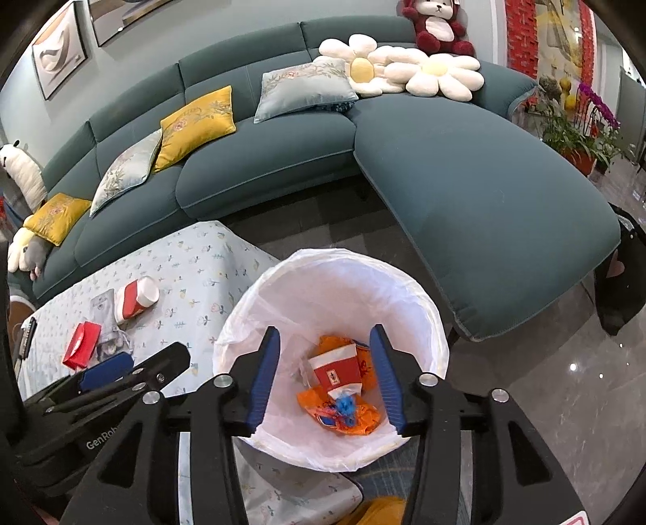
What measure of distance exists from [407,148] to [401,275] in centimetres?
47.9

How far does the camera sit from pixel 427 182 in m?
0.505

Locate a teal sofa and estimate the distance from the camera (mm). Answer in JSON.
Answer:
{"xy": [464, 174], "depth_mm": 492}

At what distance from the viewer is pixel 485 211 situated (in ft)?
1.390

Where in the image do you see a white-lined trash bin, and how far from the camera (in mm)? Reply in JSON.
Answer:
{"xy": [335, 279], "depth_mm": 343}

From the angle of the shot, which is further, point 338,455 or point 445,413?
point 338,455

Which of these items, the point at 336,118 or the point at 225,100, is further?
the point at 225,100

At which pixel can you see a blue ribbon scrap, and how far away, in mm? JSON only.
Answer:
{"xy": [346, 405], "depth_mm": 350}

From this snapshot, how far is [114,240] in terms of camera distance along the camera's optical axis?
0.778 meters

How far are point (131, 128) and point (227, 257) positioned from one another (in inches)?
53.56

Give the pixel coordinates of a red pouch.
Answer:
(83,345)

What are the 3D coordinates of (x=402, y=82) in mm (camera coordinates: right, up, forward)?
(382, 926, 923)

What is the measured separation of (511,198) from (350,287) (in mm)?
430

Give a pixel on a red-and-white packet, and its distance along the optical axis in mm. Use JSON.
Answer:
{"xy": [135, 299], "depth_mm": 327}

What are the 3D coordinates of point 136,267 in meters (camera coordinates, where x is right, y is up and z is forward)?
(-0.410, 0.008, 0.435)

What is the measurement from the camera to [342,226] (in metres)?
1.028

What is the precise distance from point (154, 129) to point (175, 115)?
0.660 feet

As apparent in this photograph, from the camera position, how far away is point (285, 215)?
44.25 inches

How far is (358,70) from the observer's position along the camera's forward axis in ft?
3.169

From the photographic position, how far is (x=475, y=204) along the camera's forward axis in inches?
17.21

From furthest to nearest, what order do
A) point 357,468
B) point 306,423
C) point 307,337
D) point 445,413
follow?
point 307,337 > point 306,423 > point 357,468 > point 445,413

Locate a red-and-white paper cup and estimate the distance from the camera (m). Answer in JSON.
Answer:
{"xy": [335, 372], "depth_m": 0.393}

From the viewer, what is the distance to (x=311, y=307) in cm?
37.6
